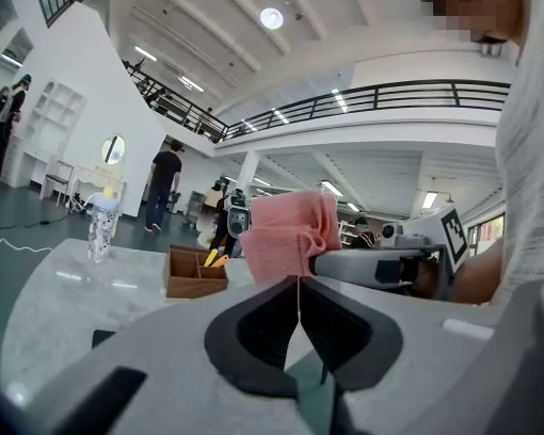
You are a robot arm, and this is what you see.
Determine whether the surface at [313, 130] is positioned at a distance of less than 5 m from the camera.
yes
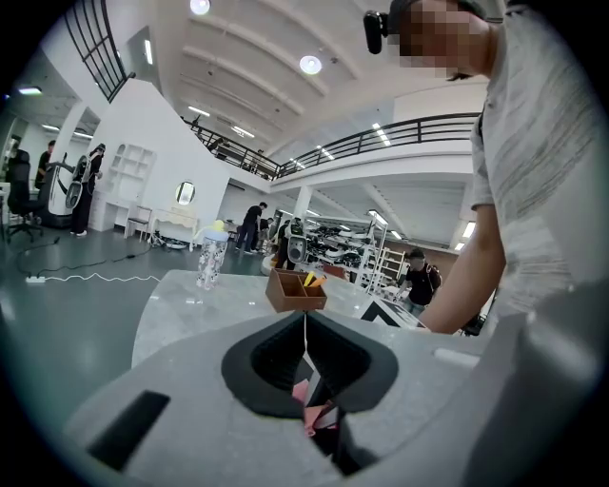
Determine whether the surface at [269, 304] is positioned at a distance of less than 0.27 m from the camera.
no
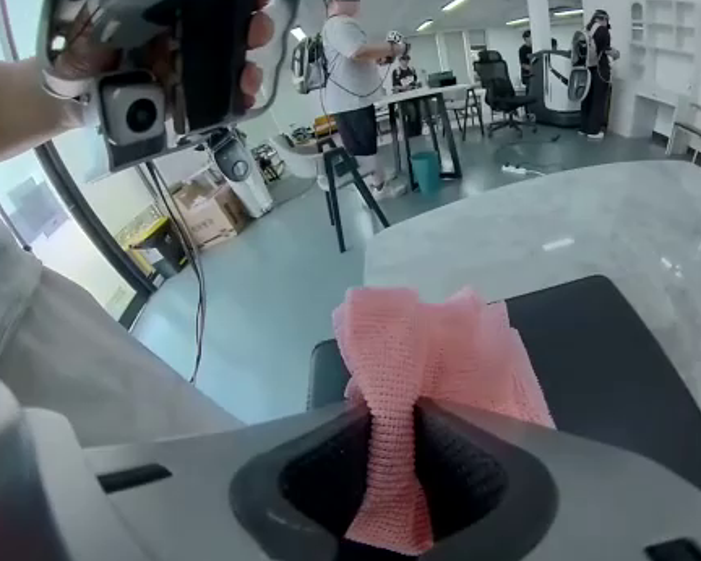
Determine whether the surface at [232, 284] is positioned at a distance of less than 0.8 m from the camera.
no
